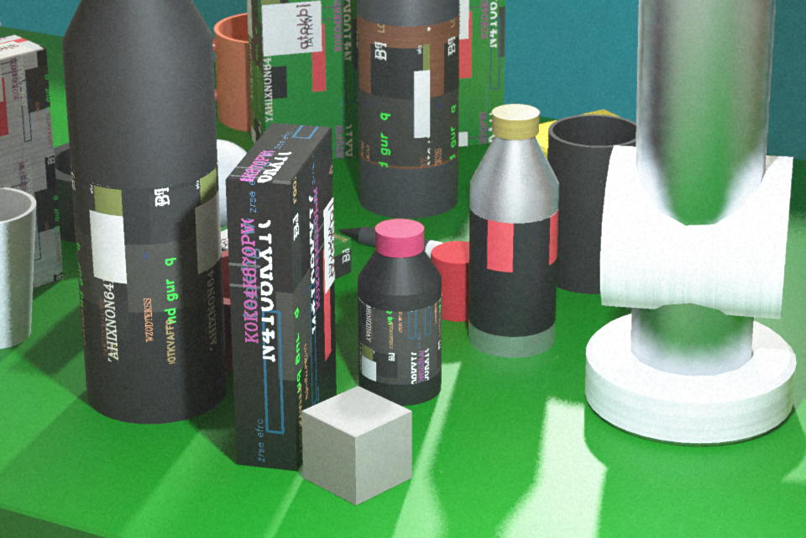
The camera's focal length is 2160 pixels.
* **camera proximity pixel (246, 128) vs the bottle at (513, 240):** The bottle at (513, 240).
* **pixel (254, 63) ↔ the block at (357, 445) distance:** 2 feet.
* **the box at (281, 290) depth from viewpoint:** 4 feet.
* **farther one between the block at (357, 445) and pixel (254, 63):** Pixel (254, 63).
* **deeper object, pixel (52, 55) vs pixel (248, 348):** Pixel (52, 55).
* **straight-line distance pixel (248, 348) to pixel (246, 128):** 2 feet.
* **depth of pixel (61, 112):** 6 feet.
